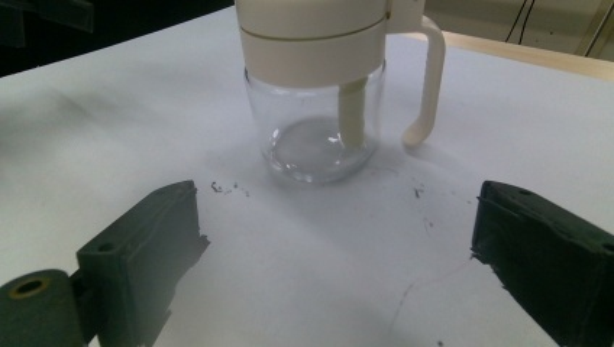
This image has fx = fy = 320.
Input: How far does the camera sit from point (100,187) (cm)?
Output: 22
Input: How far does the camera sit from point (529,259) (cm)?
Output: 7
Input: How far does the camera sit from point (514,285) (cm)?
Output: 8
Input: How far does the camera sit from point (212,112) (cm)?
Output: 28
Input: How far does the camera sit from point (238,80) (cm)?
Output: 33
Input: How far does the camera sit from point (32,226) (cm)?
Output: 20
